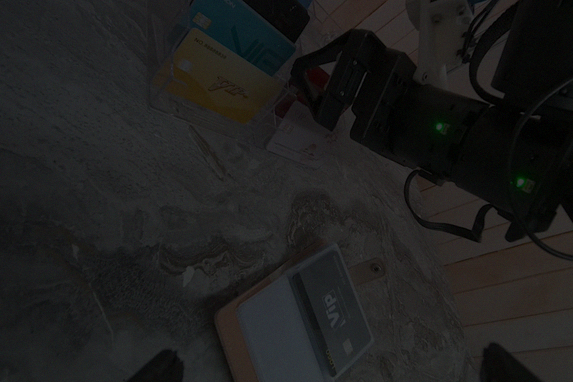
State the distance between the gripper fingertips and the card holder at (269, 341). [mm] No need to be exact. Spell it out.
One hundred forty-one millimetres.
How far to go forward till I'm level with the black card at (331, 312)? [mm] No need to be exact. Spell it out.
One hundred thirty-six millimetres.
